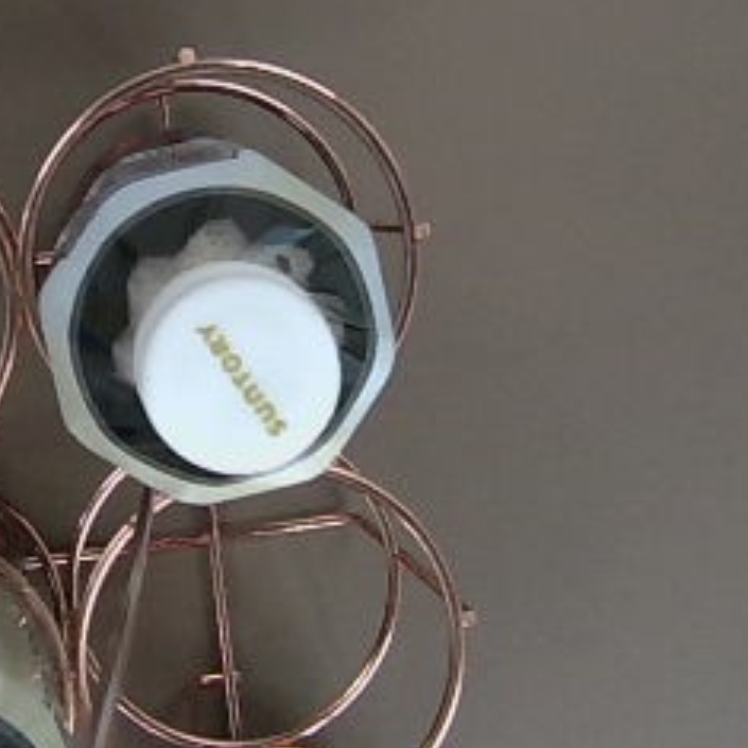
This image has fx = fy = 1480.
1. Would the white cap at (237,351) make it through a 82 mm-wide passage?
yes
